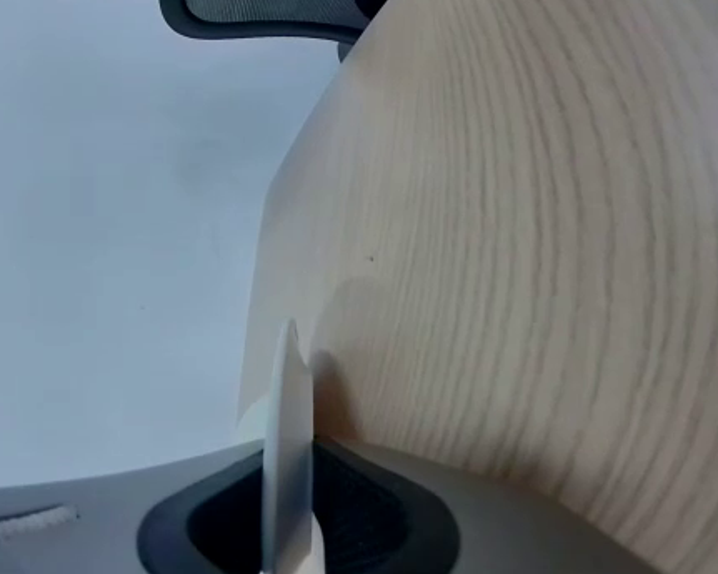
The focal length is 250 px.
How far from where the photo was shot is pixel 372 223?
144 millimetres

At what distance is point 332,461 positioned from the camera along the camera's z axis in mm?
80

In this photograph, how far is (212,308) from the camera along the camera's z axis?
483 millimetres

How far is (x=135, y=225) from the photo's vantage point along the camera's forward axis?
0.404m

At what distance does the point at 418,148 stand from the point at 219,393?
0.589m

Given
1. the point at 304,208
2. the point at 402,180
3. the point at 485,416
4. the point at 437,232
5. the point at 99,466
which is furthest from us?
the point at 99,466

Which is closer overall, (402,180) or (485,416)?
(485,416)

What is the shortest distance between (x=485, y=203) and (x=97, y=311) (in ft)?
2.142

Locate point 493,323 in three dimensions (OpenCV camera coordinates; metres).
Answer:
(0.041, 0.010, 0.073)

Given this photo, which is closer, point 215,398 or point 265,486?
point 265,486

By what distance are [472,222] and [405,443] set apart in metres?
0.086

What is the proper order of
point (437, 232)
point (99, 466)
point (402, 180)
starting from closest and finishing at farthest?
1. point (437, 232)
2. point (402, 180)
3. point (99, 466)

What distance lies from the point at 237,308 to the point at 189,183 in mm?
302

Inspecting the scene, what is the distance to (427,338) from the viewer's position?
95 millimetres

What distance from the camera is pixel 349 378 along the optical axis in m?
0.135

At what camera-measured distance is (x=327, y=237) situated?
0.197 meters

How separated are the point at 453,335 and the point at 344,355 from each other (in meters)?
0.076

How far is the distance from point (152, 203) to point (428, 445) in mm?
622

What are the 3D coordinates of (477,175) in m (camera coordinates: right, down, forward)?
(0.043, -0.040, 0.087)

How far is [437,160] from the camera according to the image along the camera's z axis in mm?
106

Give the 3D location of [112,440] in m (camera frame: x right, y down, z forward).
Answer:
(-0.566, 0.354, 0.348)

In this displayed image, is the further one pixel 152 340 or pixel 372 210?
pixel 152 340

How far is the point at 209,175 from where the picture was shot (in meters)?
0.480
